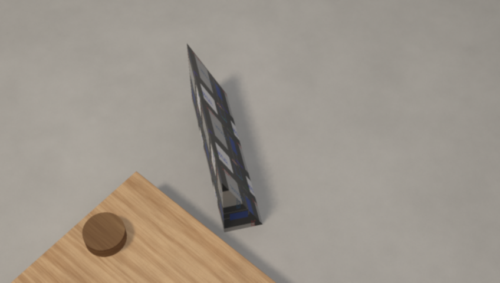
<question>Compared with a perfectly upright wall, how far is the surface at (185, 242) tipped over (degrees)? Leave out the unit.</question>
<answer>90</answer>
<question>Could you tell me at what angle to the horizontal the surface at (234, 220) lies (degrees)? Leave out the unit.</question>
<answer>90</answer>
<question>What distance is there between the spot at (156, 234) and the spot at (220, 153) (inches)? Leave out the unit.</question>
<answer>3</answer>
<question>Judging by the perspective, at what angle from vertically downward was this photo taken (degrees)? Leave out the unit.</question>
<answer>34</answer>
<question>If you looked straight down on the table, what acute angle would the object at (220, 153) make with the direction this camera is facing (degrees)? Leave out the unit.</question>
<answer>14</answer>
